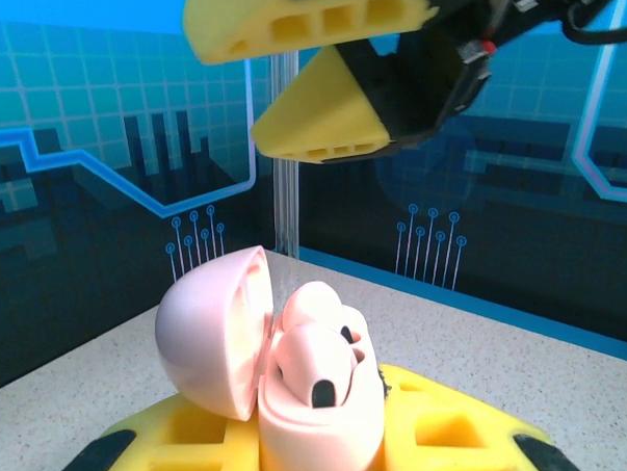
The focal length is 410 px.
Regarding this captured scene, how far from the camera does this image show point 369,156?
0.20m

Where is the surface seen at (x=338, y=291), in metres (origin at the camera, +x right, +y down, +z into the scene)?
(0.043, 0.098, 0.703)

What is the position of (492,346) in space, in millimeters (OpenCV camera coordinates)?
(253, 157, 564)

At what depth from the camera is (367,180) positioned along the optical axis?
753 millimetres

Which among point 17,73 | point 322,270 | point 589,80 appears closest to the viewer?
point 17,73

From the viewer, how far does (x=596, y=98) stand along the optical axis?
52.0 centimetres

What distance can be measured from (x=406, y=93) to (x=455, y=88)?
0.04 meters

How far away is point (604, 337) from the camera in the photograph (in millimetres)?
595

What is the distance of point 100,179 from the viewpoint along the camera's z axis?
54.1 centimetres

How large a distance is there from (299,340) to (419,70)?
147mm

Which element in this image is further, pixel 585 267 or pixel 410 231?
pixel 410 231

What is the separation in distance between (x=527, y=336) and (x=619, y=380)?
0.12 m

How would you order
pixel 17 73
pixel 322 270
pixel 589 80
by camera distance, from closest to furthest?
pixel 17 73
pixel 589 80
pixel 322 270

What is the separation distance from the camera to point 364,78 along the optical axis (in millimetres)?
189

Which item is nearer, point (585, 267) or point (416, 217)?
point (585, 267)

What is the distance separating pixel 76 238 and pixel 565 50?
68.6 centimetres

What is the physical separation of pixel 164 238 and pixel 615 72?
0.67 metres

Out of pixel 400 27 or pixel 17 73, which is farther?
pixel 17 73

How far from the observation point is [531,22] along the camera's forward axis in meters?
0.14

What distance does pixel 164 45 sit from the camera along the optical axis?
576 millimetres

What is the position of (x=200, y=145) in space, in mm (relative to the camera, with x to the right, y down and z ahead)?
(-185, -148, 665)

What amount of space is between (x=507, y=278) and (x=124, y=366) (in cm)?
59.1

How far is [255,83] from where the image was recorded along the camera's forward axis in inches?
28.85
